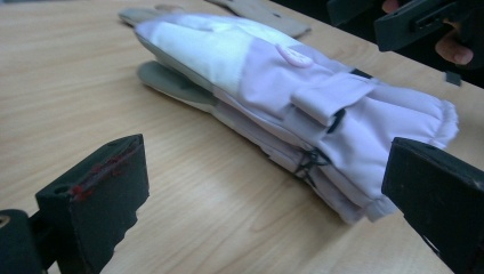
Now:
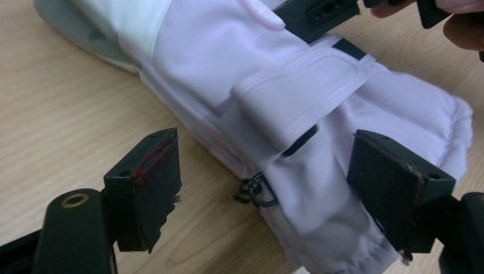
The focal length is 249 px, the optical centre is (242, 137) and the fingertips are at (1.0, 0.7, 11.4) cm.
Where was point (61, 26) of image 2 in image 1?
[157, 84]
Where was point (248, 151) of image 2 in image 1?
[304, 134]
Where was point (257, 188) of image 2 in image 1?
[315, 156]
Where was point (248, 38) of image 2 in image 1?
[290, 75]
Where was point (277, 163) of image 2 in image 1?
[324, 139]
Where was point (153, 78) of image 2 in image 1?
[233, 106]
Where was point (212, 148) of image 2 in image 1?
[274, 150]
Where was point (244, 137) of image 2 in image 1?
[300, 126]
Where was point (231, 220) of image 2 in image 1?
[290, 204]
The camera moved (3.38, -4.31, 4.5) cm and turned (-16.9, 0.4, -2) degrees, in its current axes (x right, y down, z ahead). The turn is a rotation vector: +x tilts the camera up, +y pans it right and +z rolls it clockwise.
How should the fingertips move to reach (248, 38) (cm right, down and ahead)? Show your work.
In image 1: (290, 75)
Lens distortion: small
Corrected for the turn = (290, 75) rotated by (16.9, -0.4, 2) degrees = (298, -10)
Parallax in x = 298 - 248 = 50 px
Pixels from centre = 298 - 242 = 56 px
Depth = (focal length × move right - pixels from centre × move ahead) / parallax = (249 × 3.38 - 56 × 4.5) / 50 = (841.62 - 252) / 50 = 589.62 / 50 = 11.8 cm
Right of the camera = (x - centre x) × depth / focal length = (248 - 242) × 11.8 / 249 = 0.3 cm
Down from the camera = (y - centre y) × depth / focal length = (38 - 137) × 11.8 / 249 = -4.7 cm
Offset = (right, down, depth) - fingertips = (0.3, -4.7, 11.8) - (1.0, 0.7, 11.4) = (-0.7, -5.4, 0.4) cm
Between the fingers? no
